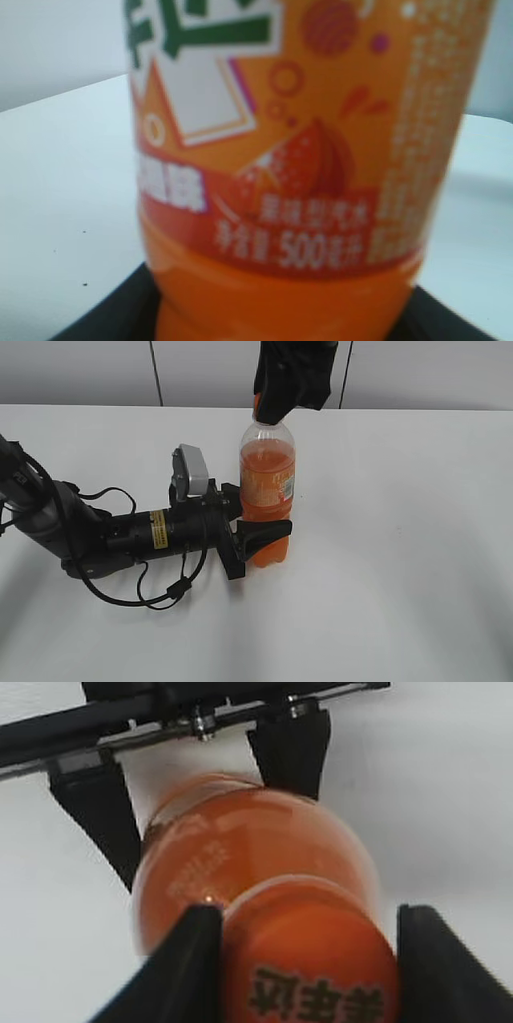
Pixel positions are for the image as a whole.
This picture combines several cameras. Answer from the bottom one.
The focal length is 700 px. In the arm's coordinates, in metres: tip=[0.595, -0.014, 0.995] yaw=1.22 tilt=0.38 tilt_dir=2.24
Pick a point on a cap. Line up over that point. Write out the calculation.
Cap: pixel (308, 996)
Where the gripper would land: (312, 962)
Offset right in the image ~ -0.004 m
Offset up in the image ~ 0.000 m
Image right, in the arm's axes = (cos(yaw), sin(yaw)) = (cos(1.22), sin(1.22)) = (0.344, 0.939)
Image up, in the arm's axes = (-sin(yaw), cos(yaw)) = (-0.939, 0.344)
Move = offset right * image right + offset up * image up = -0.004 * (0.344, 0.939) + 0.000 * (-0.939, 0.344) = (-0.001, -0.004) m
Target = tip + move = (0.595, -0.014) + (-0.001, -0.004) = (0.594, -0.018) m
Length of the move = sqrt((-0.001)**2 + (-0.004)**2) = 0.004 m
Lined up before moving (within 0.02 m)? 0.004 < 0.02, so yes
